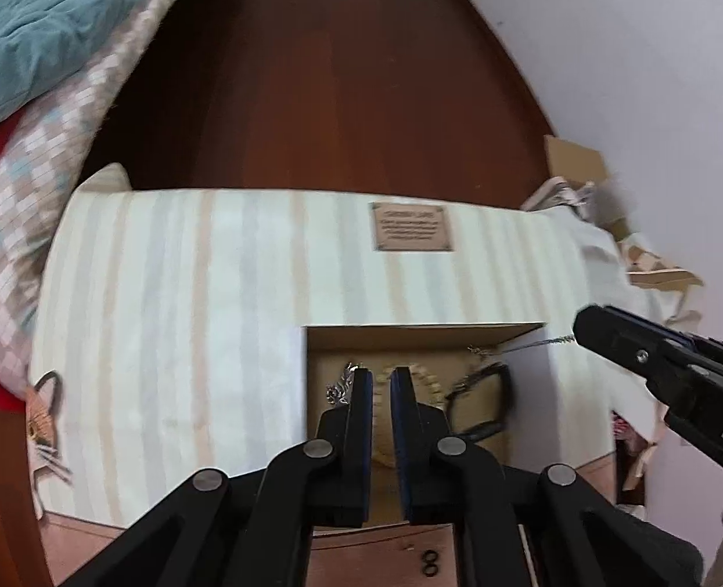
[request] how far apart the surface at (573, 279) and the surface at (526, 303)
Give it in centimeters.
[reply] 8.2
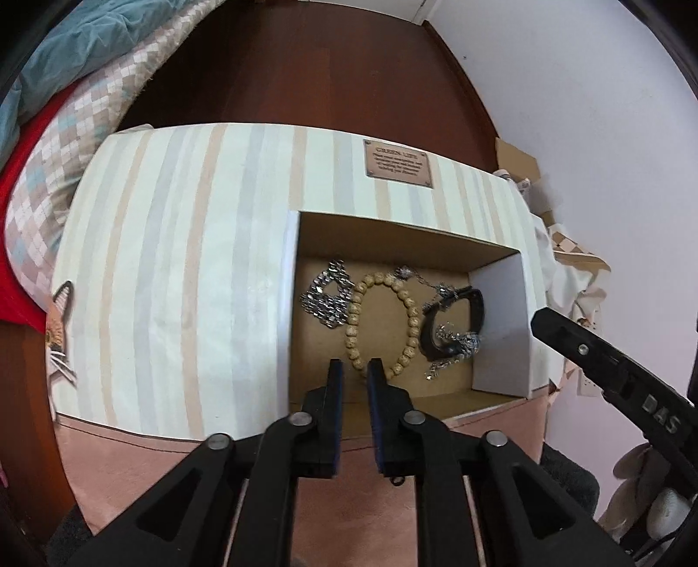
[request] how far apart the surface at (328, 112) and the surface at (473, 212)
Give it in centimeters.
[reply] 77.4
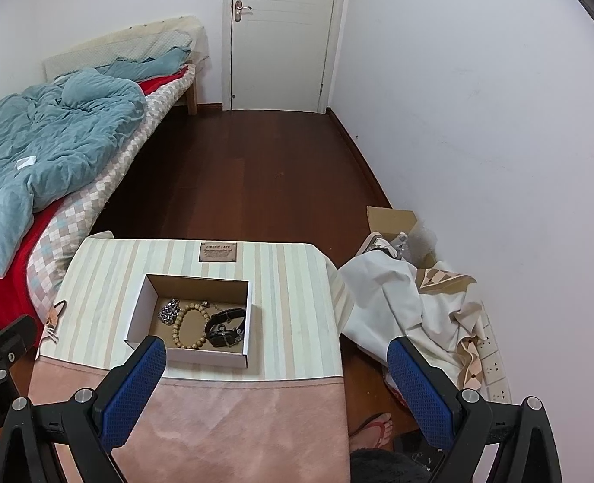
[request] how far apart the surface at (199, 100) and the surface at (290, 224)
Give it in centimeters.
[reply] 166.3
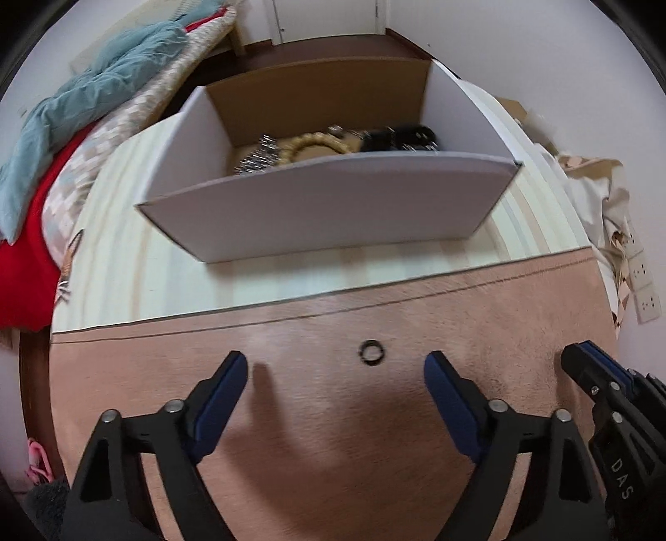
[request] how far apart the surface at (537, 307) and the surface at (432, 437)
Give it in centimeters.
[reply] 10.8
